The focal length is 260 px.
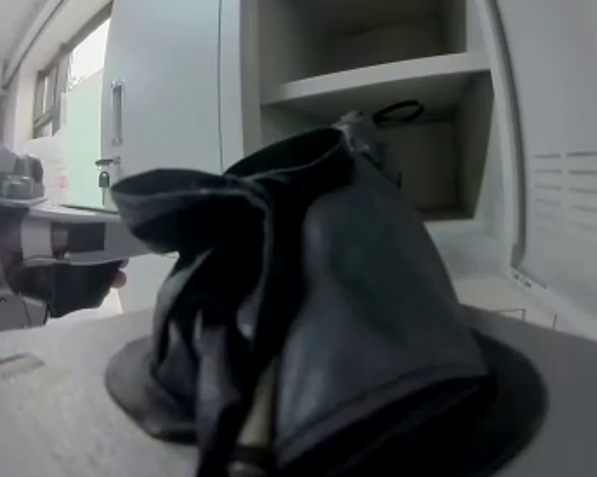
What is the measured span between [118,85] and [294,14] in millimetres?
335

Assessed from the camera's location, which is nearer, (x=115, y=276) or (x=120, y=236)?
(x=120, y=236)

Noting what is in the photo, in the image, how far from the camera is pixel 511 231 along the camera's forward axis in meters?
0.180

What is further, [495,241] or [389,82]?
[495,241]

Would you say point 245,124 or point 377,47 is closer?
point 245,124

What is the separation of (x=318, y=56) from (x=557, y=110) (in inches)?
21.26

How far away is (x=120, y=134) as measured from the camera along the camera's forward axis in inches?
13.83

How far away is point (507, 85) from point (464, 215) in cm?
31.4

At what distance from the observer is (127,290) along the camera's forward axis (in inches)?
16.75

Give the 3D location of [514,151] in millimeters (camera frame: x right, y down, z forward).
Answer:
(170, -58, 159)

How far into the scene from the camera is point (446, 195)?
0.541m

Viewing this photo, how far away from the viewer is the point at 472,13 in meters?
0.193

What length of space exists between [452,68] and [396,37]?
409 mm

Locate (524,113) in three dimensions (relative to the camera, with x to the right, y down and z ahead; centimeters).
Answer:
(17.7, -8.6, 14.4)

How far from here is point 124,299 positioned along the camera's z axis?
439mm

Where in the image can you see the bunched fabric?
(321,313)

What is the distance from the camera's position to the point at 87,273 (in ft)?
0.606

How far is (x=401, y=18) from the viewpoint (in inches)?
16.73
